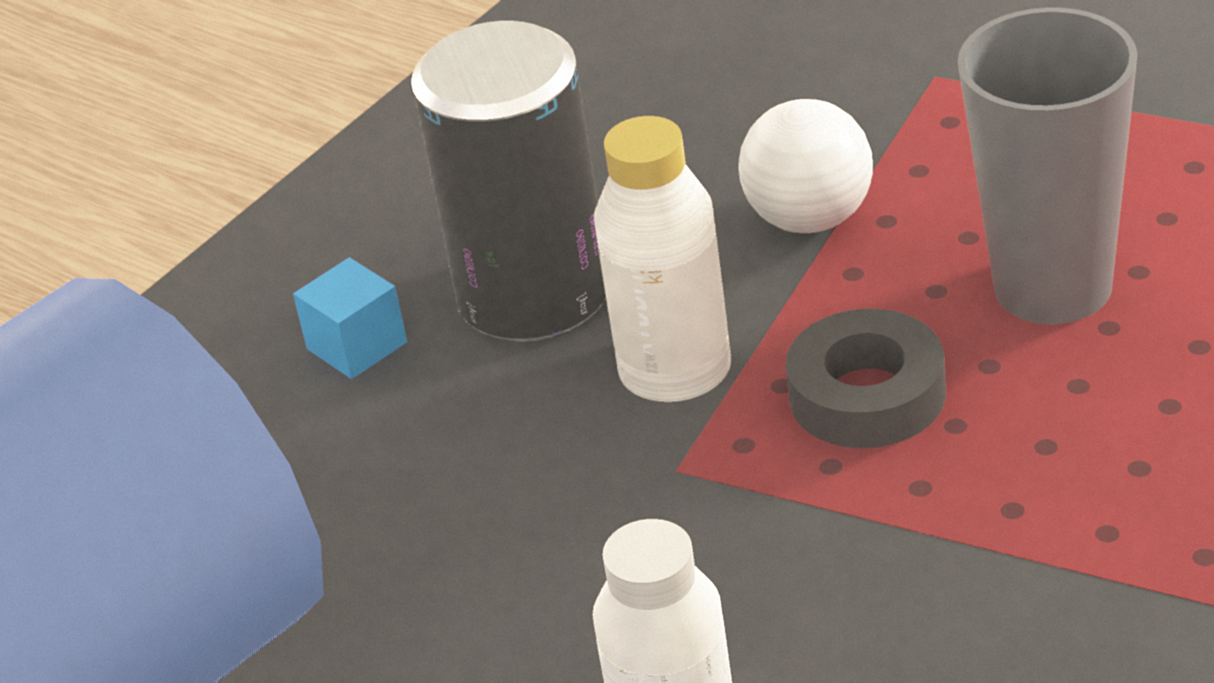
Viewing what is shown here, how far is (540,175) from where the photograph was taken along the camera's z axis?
112.2 cm

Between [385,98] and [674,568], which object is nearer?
[674,568]

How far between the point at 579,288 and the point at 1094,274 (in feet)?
0.69

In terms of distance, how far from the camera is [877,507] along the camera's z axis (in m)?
1.08

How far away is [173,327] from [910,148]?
70.6 centimetres

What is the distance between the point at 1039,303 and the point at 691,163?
0.635 feet

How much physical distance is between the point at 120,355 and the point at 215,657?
6.7 centimetres

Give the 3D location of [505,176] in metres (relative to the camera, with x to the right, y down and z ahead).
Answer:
(-0.040, -0.065, 1.119)

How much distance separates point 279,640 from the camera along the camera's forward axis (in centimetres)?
106.3

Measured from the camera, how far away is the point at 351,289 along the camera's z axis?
117.1cm

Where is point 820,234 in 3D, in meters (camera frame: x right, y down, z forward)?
(0.092, -0.046, 1.210)

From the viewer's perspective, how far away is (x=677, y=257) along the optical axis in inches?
43.05

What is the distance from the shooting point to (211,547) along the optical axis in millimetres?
574

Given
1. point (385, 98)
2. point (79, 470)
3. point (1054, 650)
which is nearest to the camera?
point (79, 470)

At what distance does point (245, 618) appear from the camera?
0.59 metres

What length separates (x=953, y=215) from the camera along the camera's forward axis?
1208mm

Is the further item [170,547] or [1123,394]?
[1123,394]

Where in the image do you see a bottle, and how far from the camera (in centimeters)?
(658, 610), 94.2 centimeters
